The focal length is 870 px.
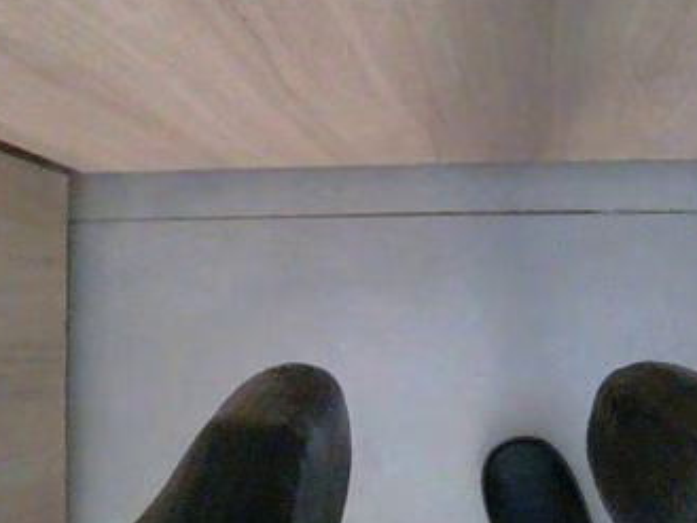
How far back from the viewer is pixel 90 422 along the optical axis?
705mm

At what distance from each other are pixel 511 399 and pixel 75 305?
355mm

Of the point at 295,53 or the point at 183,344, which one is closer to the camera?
the point at 295,53

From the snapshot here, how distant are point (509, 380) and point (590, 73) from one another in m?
0.293

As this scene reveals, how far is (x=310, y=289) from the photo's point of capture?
26.75 inches

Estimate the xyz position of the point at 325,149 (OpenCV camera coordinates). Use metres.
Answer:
(-0.015, -0.075, 0.599)

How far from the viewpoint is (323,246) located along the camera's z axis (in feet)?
2.227

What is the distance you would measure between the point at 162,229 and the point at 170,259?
0.024 m

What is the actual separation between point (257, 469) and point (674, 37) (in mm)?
345

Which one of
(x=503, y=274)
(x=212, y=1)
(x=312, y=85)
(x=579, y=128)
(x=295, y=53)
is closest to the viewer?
(x=212, y=1)

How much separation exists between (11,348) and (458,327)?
0.322m

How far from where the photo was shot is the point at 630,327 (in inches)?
24.92

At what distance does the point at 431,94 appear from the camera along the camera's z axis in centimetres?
45.9

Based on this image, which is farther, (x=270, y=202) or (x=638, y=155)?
(x=270, y=202)

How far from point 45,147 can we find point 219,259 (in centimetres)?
15.5

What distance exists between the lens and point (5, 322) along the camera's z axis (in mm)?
614

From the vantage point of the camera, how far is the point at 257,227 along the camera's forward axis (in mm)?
689

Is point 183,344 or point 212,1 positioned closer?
point 212,1

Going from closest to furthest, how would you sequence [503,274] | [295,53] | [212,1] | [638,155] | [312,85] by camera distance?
1. [212,1]
2. [295,53]
3. [312,85]
4. [638,155]
5. [503,274]

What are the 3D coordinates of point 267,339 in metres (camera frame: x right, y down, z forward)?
(-0.062, 0.063, 0.684)

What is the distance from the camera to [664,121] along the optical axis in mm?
498

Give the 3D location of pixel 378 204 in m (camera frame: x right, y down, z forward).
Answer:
(0.024, -0.043, 0.670)

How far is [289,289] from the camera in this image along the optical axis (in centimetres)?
68.3
